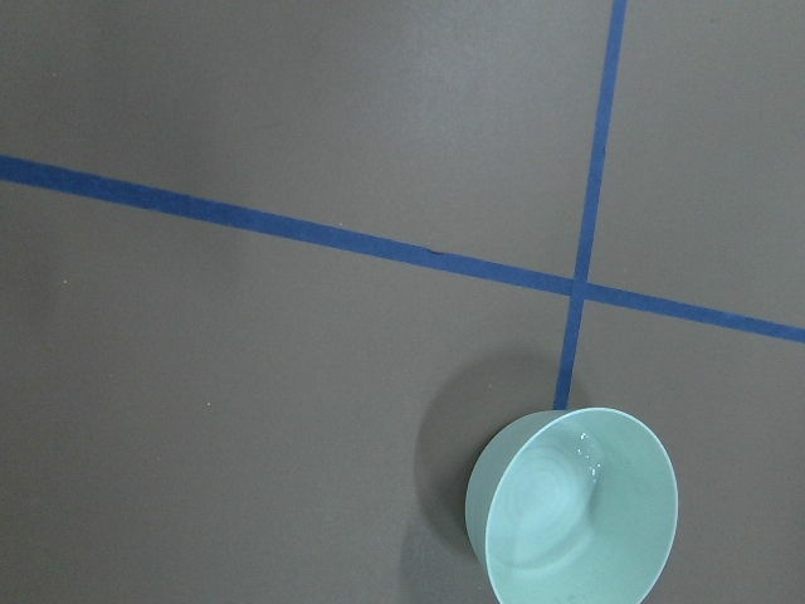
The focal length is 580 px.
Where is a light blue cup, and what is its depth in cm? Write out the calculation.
Position in the image: (571, 491)
Edge pixels: (466, 505), (677, 505)
Size in the image = 677 - 466 = 211 px
Actual size ≈ 11.7 cm
Distance = focal length · actual size / size in the image = 580 · 11.7 / 211 = 32.2 cm
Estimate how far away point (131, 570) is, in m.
0.26
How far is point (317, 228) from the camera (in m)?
0.28
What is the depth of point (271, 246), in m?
0.28
